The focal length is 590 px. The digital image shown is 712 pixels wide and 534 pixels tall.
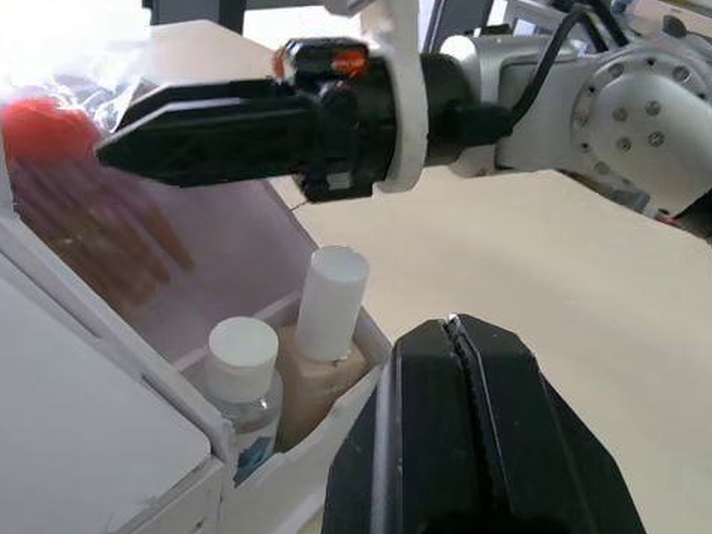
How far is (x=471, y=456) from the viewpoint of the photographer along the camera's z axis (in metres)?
0.062

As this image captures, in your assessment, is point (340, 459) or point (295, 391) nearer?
point (340, 459)

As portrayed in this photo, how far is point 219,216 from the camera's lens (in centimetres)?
27.9

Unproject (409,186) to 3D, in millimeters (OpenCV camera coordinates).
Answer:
(22, -34, 246)

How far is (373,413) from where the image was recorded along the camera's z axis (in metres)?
0.072

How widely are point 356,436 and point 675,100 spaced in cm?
21.7

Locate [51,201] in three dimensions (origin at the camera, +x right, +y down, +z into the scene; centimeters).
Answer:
(-12.5, -2.7, 24.9)

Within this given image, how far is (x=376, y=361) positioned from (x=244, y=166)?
0.346ft

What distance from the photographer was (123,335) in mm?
173

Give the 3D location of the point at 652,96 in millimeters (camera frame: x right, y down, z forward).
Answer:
(118, -68, 226)

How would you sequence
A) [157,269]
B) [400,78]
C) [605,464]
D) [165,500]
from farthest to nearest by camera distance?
[157,269] → [400,78] → [165,500] → [605,464]

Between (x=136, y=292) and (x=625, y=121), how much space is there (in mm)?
225

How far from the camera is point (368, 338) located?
0.870ft

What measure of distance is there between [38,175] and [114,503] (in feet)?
0.516

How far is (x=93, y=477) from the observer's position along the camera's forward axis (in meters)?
0.142

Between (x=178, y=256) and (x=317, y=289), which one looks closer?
(x=317, y=289)

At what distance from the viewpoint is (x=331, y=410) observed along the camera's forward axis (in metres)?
0.246

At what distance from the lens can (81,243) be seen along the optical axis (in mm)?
259

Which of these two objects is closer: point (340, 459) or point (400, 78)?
point (340, 459)

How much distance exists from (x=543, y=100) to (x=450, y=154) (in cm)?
4.4

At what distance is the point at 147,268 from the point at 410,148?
5.25 inches

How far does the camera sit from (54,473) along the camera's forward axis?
14.2cm

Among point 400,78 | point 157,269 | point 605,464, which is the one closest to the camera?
point 605,464
